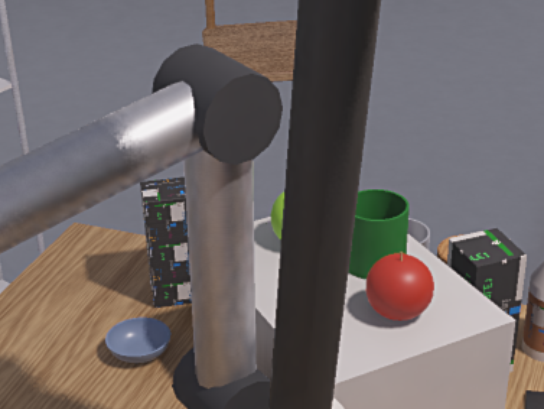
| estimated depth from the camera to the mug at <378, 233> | 1.22 m |
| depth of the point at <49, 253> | 1.67 m |
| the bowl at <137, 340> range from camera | 1.46 m |
